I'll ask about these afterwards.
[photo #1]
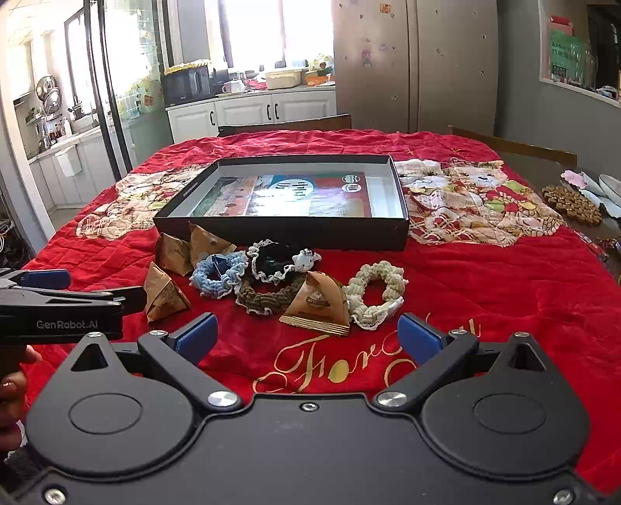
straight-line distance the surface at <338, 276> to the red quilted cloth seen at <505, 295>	178 millimeters
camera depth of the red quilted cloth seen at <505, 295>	242 millimeters
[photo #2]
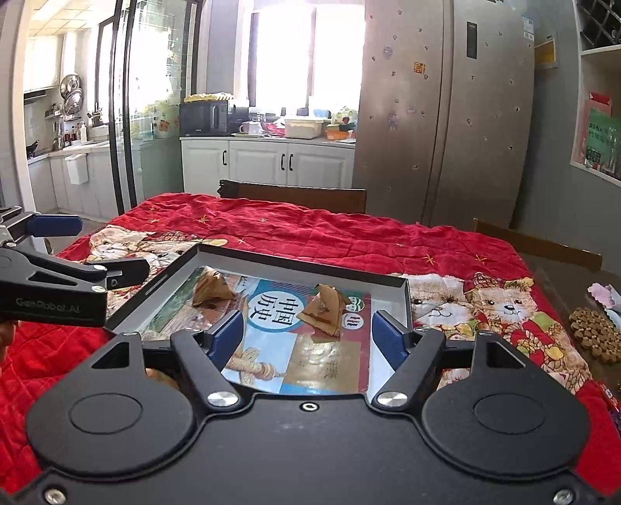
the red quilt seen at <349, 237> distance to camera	568 millimeters
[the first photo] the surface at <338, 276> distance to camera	292 millimeters
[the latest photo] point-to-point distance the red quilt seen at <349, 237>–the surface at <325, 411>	523 millimeters
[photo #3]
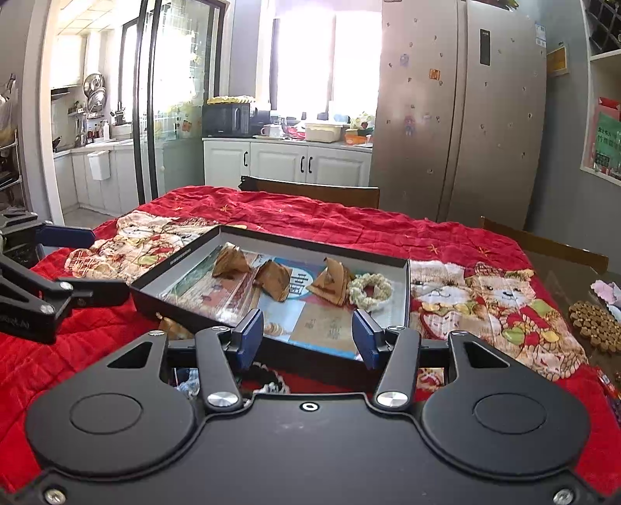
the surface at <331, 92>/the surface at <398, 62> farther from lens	The surface at <331, 92>
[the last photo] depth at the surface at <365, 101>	2046 millimeters
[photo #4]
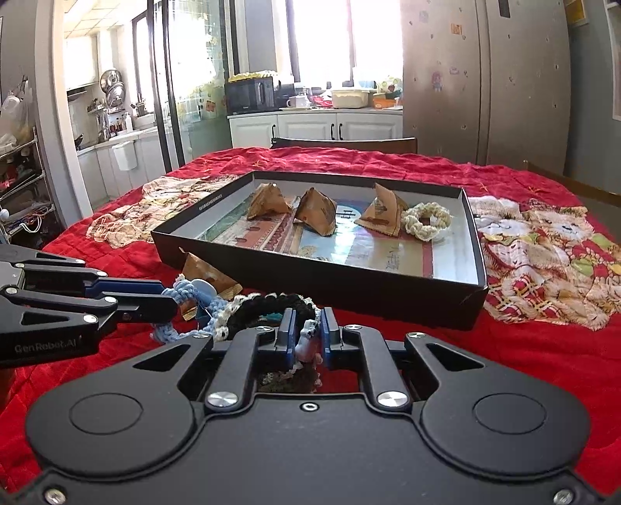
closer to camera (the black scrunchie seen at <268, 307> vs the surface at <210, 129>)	The black scrunchie seen at <268, 307>
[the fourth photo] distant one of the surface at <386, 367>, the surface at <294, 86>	The surface at <294, 86>
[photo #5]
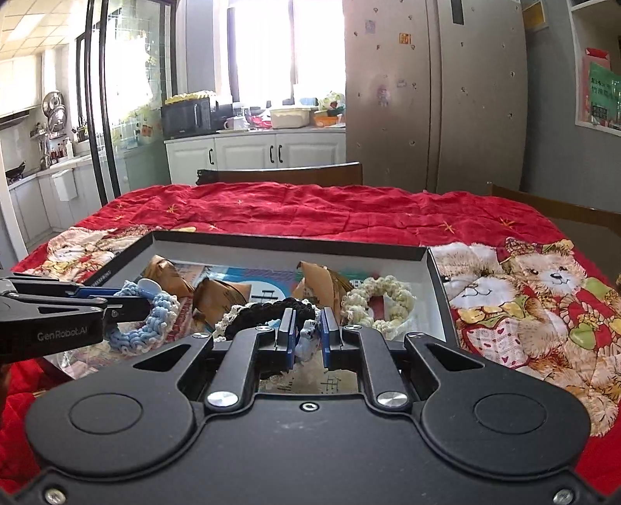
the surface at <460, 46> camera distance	952 millimeters
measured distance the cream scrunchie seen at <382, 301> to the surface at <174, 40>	2644 millimeters
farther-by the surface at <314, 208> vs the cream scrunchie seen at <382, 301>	217 millimeters
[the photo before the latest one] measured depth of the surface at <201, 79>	1927 millimeters
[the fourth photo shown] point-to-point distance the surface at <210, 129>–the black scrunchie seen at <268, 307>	2275 millimeters
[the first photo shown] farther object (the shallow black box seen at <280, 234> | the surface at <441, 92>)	The surface at <441, 92>
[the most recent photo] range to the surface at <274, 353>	92 millimeters
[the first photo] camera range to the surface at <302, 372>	206 millimeters
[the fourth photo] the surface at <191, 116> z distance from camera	1883 millimeters
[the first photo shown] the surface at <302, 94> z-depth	1763 millimeters
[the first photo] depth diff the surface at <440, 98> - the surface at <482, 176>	813 millimeters
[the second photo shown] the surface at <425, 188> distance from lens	1366 millimeters
